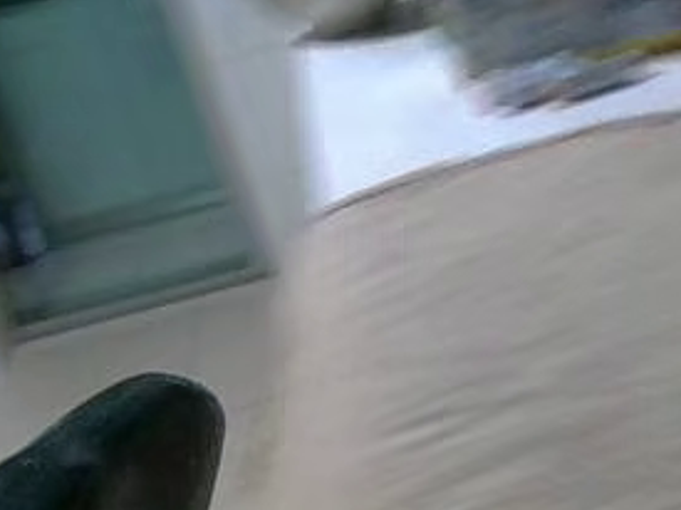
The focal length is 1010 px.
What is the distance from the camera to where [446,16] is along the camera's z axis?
561 millimetres

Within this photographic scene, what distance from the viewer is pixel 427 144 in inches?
18.87

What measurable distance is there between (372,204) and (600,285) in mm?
143

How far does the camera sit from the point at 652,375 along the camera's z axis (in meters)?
0.25

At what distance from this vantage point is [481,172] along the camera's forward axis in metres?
0.42

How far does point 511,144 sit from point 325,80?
0.27 meters

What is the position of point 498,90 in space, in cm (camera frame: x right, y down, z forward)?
(8.1, -8.3, 51.6)

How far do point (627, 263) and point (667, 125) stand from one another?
13.4 cm

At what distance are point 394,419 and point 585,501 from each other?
0.07m

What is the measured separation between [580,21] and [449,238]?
0.742 feet

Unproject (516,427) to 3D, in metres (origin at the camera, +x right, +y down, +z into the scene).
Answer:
(0.043, 0.042, 0.243)

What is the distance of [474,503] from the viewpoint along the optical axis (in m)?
0.22

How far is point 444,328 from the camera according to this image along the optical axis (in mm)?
303

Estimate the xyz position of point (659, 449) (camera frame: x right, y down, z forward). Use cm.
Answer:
(7.2, 4.4, 22.0)

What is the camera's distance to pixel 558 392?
25.2 centimetres

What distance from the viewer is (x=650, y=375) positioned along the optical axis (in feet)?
0.81

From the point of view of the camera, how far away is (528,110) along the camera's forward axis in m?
0.50
